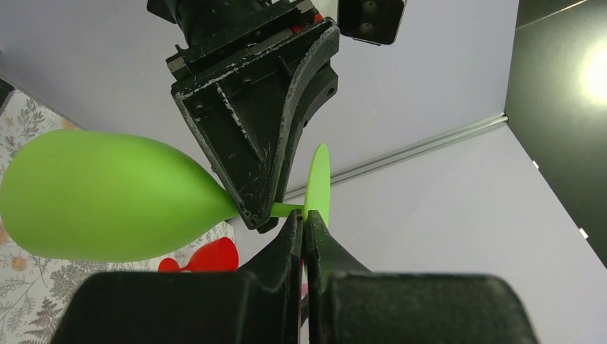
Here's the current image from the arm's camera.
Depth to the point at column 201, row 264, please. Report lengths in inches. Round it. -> Roughly 26 inches.
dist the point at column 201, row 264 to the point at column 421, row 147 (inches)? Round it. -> Roughly 28 inches.
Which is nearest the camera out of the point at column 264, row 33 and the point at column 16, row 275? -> The point at column 264, row 33.
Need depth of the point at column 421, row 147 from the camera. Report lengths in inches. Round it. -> Roughly 38 inches.
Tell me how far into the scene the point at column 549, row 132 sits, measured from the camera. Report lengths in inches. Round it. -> Roughly 38 inches.
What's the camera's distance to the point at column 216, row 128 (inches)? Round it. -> Roughly 7 inches.
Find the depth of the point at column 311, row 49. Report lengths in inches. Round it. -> Roughly 7 inches.
